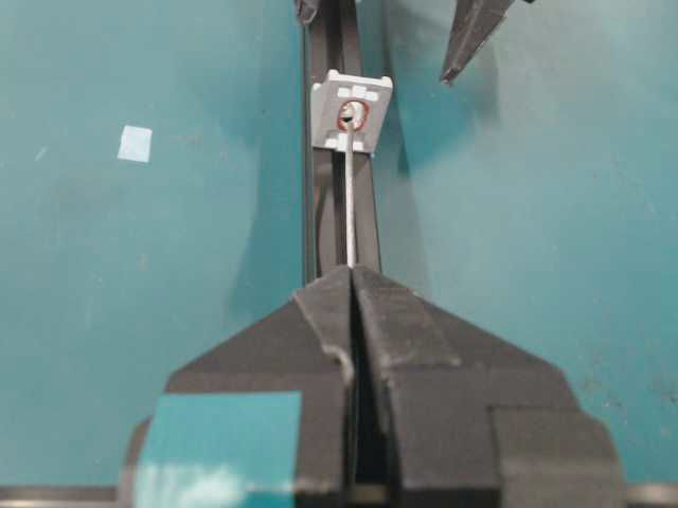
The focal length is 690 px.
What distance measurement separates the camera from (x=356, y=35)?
0.261 meters

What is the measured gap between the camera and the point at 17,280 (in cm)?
20.9

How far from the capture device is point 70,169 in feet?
0.787

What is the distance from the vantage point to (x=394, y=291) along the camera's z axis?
0.404ft

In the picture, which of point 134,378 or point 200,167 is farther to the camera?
point 200,167

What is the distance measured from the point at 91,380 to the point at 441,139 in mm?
174

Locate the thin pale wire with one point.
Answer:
[350,202]

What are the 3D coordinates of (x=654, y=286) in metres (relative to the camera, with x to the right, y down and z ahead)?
(0.124, 0.009, 0.267)

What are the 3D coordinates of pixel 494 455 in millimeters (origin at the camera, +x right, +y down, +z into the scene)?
(16, 19, 69)

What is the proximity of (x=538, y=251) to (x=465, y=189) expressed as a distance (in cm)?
3.8

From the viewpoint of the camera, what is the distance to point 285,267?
234mm

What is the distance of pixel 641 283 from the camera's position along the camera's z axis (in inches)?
10.49

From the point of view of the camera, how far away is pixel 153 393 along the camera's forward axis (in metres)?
0.196

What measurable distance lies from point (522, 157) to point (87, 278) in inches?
7.34

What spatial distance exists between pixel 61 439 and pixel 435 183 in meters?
0.166

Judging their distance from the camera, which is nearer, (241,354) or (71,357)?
(241,354)

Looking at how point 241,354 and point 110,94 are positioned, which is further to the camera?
point 110,94

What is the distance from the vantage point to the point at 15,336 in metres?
0.198
